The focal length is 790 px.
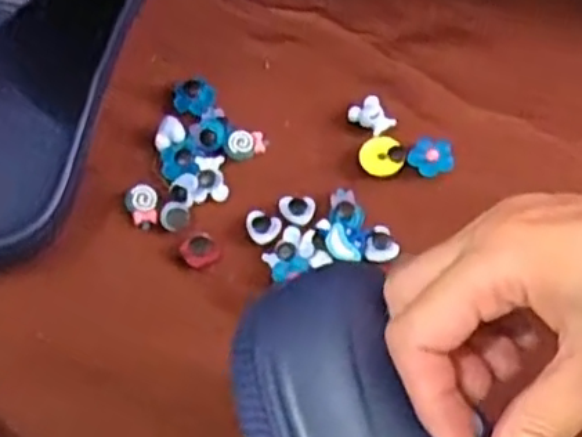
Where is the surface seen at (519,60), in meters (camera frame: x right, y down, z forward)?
(0.140, -0.097, 0.477)

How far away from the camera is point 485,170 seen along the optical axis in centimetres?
44.5

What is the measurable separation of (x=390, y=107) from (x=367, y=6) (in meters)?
0.080

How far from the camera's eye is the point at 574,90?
0.464 meters

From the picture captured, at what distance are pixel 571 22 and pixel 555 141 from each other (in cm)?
8.7

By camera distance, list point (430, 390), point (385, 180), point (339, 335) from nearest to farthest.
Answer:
point (430, 390) → point (339, 335) → point (385, 180)

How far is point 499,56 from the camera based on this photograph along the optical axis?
47.8 centimetres

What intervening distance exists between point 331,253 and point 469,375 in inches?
6.43

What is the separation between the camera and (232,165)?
0.456m

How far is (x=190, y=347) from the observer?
0.404 meters

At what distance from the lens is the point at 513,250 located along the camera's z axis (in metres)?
0.227

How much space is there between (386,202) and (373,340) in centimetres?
18.1

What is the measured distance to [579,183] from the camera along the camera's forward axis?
0.444 m

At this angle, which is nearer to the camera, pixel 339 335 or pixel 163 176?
pixel 339 335

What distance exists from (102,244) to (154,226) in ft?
0.101

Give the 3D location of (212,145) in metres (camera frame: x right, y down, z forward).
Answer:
(-0.045, -0.042, 0.456)

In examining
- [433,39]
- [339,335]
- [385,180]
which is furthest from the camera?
[433,39]

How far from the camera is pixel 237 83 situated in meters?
0.489

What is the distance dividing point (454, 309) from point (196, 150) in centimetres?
25.2

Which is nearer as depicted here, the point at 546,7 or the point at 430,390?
the point at 430,390

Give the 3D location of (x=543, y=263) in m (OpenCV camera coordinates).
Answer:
(0.073, 0.013, 0.225)

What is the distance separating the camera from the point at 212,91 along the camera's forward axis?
0.480m
